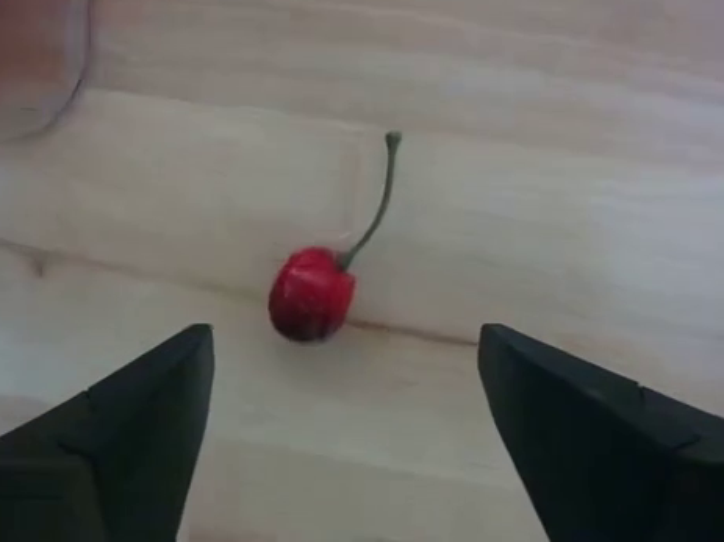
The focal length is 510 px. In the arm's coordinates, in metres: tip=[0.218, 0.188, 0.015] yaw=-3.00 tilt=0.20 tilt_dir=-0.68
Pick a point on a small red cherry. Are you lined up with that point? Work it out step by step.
Small red cherry: at (315, 294)
Going straight down, the gripper lands at: (365, 310)
Error right in the image ≈ -0.011 m
Error up in the image ≈ 0.009 m
Image right, in the arm's axes = (cos(yaw), sin(yaw)) = (cos(-3.00), sin(-3.00)) = (-0.990, -0.141)
Image up, in the arm's axes = (-sin(yaw), cos(yaw)) = (0.141, -0.990)
Move = error right · image right + error up · image up = -0.011 · (-0.990, -0.141) + 0.009 · (0.141, -0.990) = (0.012, -0.007) m
Target = tip + move = (0.218, 0.188) + (0.012, -0.007) = (0.230, 0.181) m
Distance to move = √(0.012² + (-0.007)²) = 0.014 m
Lined up (within 0.02 m)? 0.014 < 0.02, so yes
